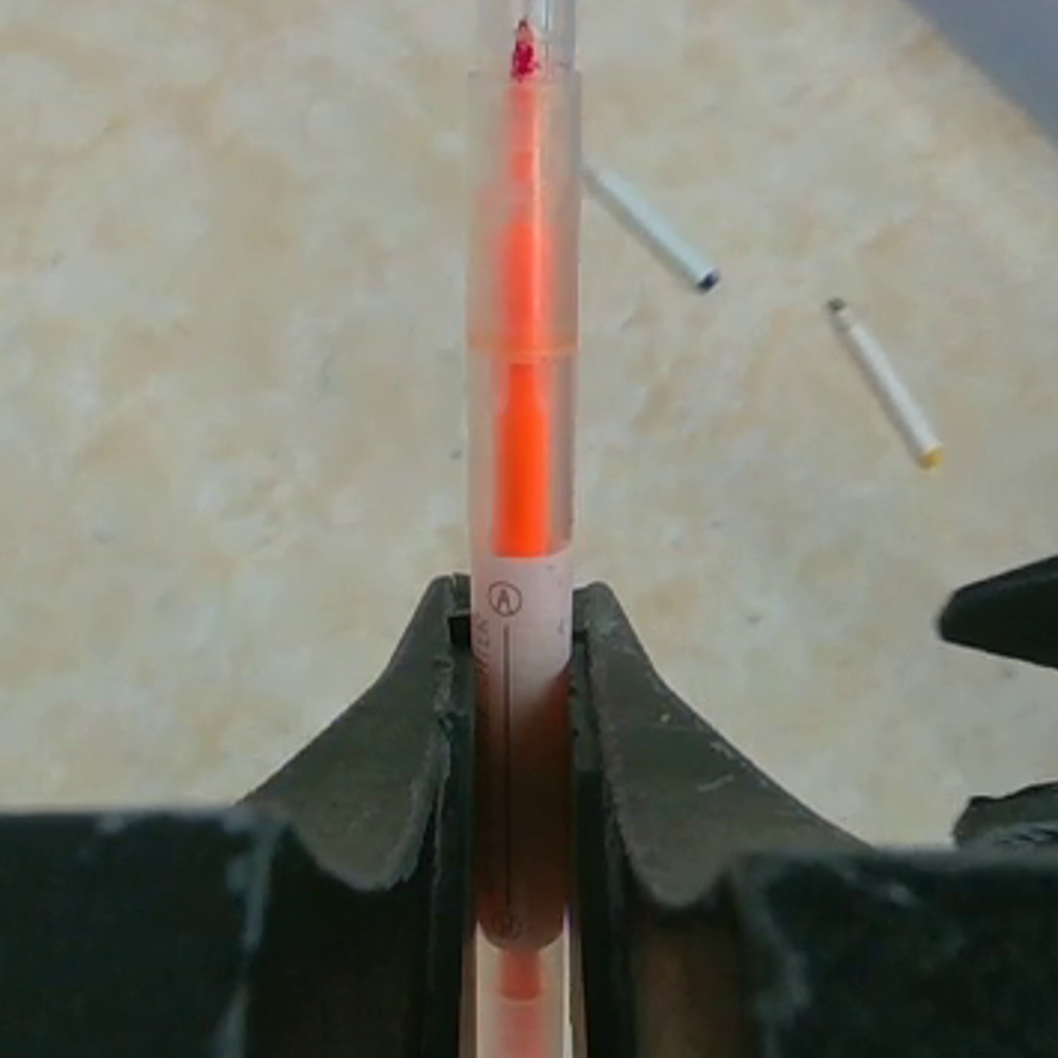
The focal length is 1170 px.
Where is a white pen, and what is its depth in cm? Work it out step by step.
Pixel: (877, 371)
Opposite edges: (834, 298), (936, 463)
Span in pixels = √((936 − 834)² + (463 − 298)²) = 194 px
True span ≈ 8.8 cm
Distance = focal length × true span ÷ span in pixels = 1170 × 8.8 ÷ 194 = 53.1 cm
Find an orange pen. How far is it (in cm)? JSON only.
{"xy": [526, 90], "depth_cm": 9.2}
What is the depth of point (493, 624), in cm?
10.7
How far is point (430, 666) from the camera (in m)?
0.11
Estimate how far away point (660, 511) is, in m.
0.47
